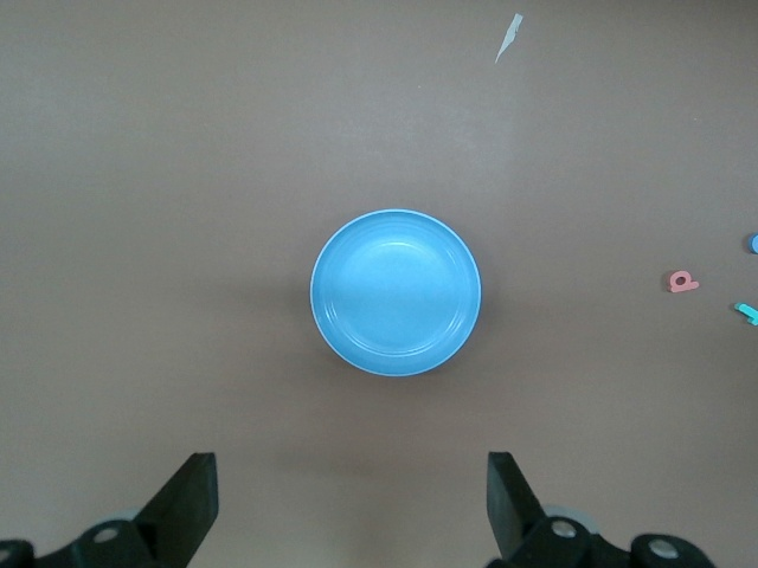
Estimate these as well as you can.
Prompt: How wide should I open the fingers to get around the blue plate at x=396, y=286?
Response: 20 cm

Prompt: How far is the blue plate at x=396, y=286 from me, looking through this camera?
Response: 55 cm

